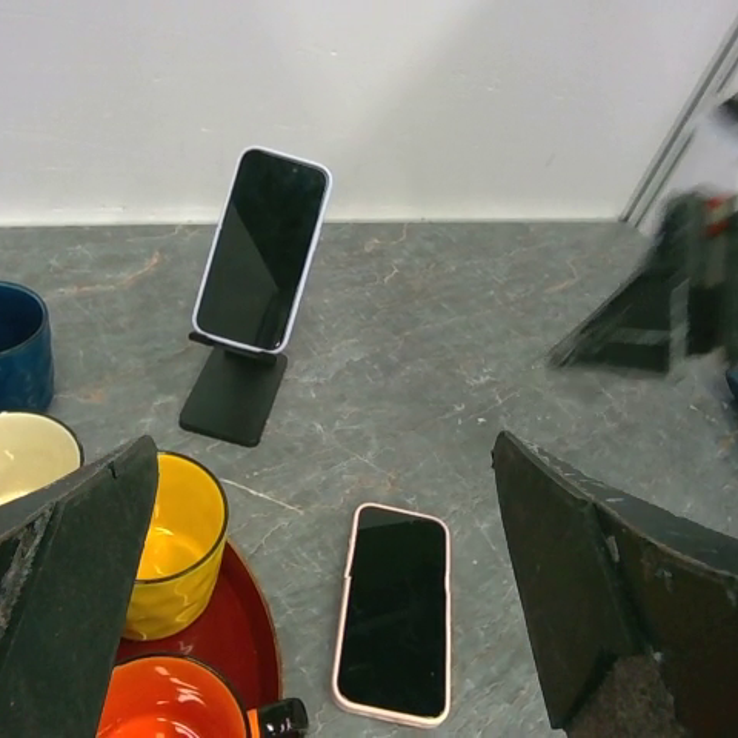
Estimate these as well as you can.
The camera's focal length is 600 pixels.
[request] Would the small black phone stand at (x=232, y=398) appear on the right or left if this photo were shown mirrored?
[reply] right
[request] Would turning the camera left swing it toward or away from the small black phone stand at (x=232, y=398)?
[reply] toward
